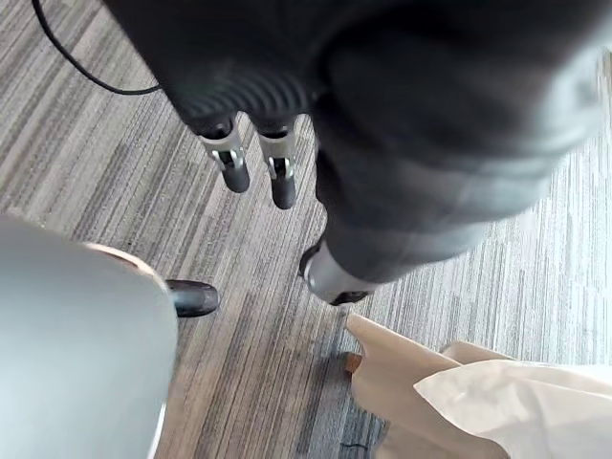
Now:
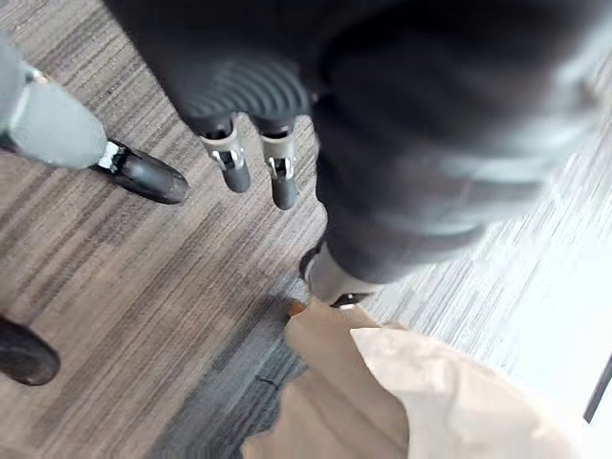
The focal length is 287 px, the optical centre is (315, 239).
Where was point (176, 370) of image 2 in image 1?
out of view
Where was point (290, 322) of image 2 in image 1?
[354, 381]
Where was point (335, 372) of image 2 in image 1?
[415, 422]
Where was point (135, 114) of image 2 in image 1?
[154, 250]
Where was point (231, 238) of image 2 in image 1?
[270, 319]
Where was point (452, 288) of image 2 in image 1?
[495, 277]
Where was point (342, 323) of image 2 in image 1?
[403, 368]
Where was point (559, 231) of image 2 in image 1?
[575, 178]
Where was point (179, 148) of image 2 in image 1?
[198, 262]
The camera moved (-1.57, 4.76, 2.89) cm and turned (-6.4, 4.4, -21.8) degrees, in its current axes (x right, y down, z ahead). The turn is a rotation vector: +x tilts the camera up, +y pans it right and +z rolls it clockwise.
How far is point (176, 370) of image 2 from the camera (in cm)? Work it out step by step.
Match in image 1: out of view, so can't triangulate
Depth: about 53.9 cm
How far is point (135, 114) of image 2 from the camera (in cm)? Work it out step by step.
Match in image 1: (154, 250)
Lens distortion: small
Corrected for the turn = (154, 250) rotated by (6.4, -4.4, 21.8) degrees = (136, 150)
Disparity in y = 150 - 114 = 36 px
Pixels from centre = 150 - 239 = -89 px
Depth = (focal length * move down - pixels from centre * move ahead) / disparity = (287 * 4.76 - (-89) * 2.89) / 36 = (1366.12 - (-257.21)) / 36 = 1623.33 / 36 = 45.1 cm
